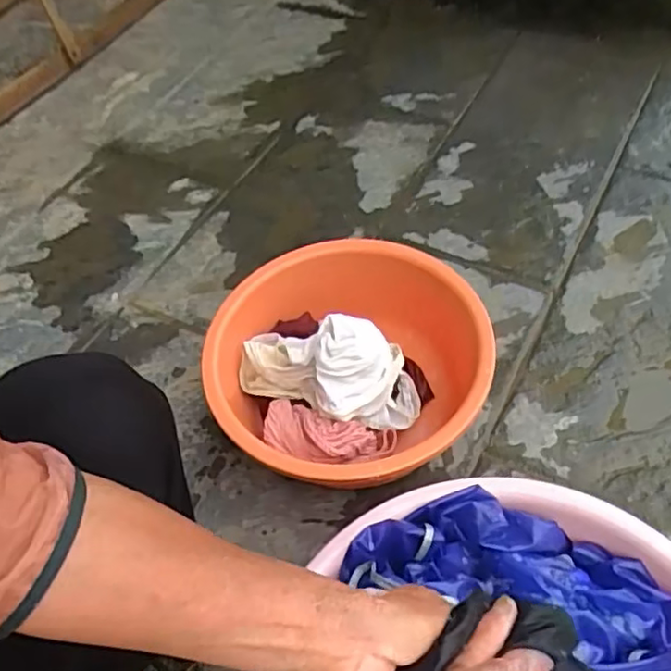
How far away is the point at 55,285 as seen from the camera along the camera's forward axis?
110.1cm

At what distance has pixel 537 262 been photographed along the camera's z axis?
995 millimetres

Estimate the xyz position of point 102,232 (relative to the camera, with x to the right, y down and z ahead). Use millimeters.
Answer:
(-423, -185, 1198)

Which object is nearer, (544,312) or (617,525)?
(617,525)

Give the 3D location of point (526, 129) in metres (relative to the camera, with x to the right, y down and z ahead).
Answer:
(0.363, -0.388, 1.197)

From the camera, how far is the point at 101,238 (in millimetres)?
1184

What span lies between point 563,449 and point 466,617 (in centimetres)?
48.9

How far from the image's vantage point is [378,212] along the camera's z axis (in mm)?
1114

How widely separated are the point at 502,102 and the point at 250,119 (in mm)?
526

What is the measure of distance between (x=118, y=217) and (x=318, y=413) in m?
0.67

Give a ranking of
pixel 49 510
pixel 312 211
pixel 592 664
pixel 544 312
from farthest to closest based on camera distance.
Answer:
pixel 312 211 → pixel 544 312 → pixel 592 664 → pixel 49 510

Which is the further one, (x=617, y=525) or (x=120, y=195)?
(x=120, y=195)

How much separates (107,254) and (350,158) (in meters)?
0.47

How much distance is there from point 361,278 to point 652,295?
0.45m

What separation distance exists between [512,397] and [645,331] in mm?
228

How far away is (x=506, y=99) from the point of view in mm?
1264

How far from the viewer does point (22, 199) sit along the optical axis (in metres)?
1.29

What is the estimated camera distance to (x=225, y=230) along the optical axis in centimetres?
115.9

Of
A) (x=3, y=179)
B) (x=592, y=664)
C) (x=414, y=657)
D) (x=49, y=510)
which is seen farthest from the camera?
(x=3, y=179)

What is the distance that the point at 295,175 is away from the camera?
3.979 feet

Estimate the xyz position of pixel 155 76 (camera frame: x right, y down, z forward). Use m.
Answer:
(-0.407, -0.590, 1.517)

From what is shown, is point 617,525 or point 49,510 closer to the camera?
point 49,510

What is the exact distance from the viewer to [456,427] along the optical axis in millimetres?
680
